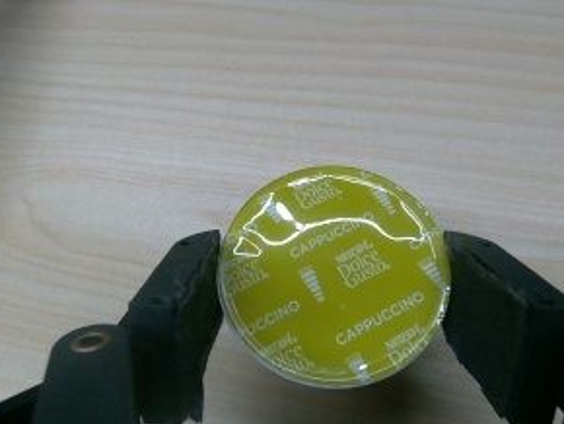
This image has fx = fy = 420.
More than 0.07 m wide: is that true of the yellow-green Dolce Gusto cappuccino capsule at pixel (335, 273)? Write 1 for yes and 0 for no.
0
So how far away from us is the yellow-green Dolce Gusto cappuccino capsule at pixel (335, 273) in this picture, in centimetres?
8.2
